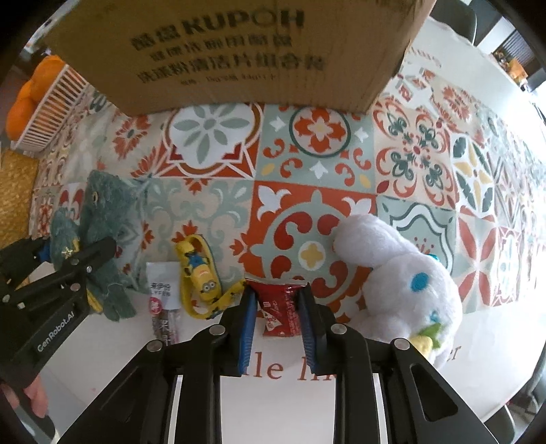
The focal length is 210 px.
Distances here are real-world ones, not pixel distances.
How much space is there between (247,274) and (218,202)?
57 mm

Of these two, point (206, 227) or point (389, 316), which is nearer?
point (389, 316)

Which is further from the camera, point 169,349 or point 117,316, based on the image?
point 117,316

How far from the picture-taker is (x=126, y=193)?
11.9 cm

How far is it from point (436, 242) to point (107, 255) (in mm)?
267

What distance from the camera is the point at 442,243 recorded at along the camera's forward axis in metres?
0.142

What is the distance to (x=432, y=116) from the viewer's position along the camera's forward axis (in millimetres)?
147

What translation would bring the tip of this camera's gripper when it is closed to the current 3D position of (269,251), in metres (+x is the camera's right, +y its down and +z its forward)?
(-0.006, -0.025, 0.018)

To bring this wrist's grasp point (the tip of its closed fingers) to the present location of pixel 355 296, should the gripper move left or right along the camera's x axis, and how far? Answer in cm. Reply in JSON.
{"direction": "right", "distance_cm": 5.8}

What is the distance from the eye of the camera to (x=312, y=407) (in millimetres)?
140

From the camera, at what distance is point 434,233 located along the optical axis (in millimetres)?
143

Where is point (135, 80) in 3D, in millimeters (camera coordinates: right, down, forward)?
(-106, -118, 99)

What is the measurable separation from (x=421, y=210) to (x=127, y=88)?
263mm

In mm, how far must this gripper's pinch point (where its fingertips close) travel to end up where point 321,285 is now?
35

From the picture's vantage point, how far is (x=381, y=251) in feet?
0.371

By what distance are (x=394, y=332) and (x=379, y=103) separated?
0.185m

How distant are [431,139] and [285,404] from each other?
0.279 m

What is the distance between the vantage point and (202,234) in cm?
15.0

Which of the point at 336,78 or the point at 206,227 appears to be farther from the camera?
the point at 206,227

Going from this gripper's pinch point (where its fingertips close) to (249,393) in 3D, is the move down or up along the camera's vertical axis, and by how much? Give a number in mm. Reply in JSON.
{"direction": "down", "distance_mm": 100}

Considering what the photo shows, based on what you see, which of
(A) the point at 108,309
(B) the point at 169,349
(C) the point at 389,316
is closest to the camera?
(B) the point at 169,349

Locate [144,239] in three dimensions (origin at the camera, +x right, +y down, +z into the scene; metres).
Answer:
(-0.110, 0.004, 0.152)

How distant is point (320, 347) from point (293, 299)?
39 mm

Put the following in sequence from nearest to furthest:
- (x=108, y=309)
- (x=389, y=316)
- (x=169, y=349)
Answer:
(x=169, y=349) < (x=389, y=316) < (x=108, y=309)

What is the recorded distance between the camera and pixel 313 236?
0.482 ft

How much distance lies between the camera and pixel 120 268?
0.152 meters

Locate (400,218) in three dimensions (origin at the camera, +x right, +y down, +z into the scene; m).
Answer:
(0.098, -0.014, 0.145)
